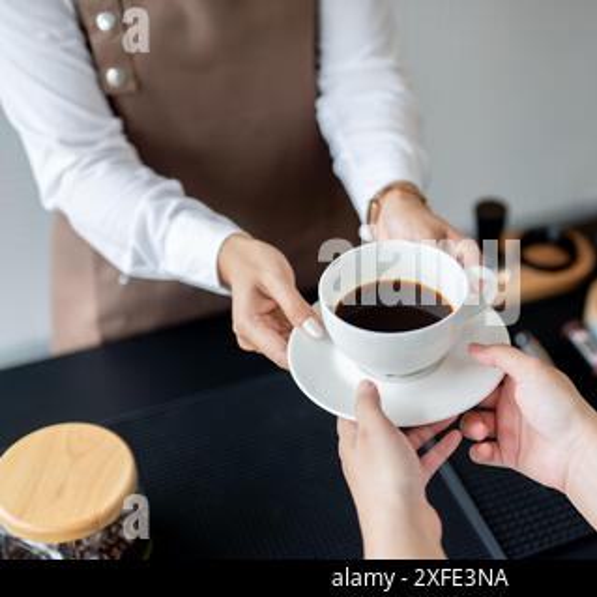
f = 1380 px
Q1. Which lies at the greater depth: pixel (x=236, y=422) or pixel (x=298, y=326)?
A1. pixel (x=236, y=422)

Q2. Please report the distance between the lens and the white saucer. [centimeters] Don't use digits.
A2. ninety-seven centimetres

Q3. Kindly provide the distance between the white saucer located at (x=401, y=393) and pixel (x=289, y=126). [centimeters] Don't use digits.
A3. twenty-two centimetres

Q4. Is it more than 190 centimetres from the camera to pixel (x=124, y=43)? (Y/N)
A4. N

